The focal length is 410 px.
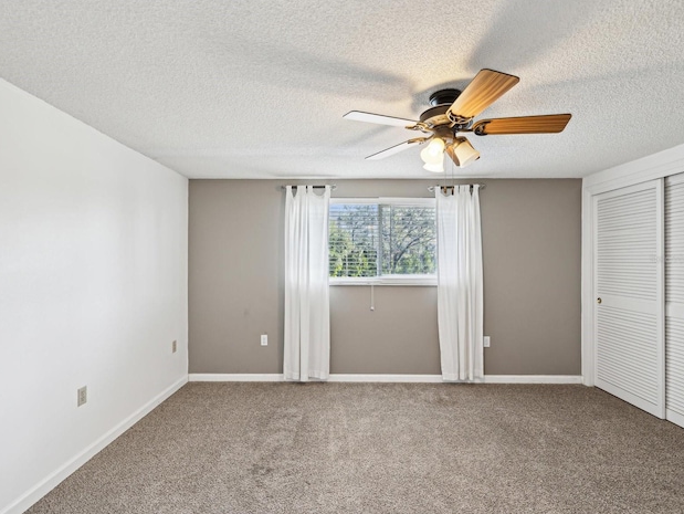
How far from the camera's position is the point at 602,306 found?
4.22m

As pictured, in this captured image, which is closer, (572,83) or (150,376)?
(572,83)

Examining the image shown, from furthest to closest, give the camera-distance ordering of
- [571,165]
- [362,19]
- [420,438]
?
[571,165] → [420,438] → [362,19]

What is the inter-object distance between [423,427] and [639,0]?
9.58 ft

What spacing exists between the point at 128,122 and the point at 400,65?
1820mm

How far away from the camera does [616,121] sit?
261cm

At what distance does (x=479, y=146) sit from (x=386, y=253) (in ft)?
5.46

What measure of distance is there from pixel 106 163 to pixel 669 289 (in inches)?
178

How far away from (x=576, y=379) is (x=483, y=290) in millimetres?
1384

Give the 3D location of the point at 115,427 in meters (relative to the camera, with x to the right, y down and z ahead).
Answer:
(-1.68, 1.26, 3.02)

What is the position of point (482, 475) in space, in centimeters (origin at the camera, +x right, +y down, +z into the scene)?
(87, 135, 254)

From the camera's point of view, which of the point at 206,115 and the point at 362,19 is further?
the point at 206,115

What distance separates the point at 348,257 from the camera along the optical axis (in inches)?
179

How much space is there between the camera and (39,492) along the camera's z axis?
225cm

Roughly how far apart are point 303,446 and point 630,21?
2.94 metres

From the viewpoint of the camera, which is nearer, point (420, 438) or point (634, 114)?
point (634, 114)

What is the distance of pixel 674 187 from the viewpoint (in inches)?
132

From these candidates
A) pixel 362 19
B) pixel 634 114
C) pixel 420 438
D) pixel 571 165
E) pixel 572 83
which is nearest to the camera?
pixel 362 19

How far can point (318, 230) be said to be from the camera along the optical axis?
4401mm

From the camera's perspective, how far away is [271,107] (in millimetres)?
2379

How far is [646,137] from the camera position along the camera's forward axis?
9.72 feet

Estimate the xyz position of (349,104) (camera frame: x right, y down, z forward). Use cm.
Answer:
(4, -86, 232)

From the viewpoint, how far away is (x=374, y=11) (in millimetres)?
1460
